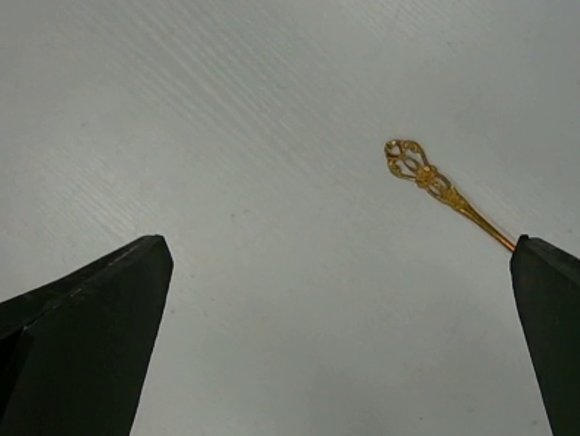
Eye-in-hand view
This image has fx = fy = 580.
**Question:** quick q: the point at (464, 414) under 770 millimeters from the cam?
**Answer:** yes

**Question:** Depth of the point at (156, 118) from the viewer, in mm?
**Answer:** 329 millimeters

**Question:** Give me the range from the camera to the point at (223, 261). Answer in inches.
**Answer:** 13 inches

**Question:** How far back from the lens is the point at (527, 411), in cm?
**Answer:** 32 centimeters

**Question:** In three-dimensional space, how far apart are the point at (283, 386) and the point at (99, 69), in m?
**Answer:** 0.21 meters

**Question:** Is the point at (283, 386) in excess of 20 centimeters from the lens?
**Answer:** yes

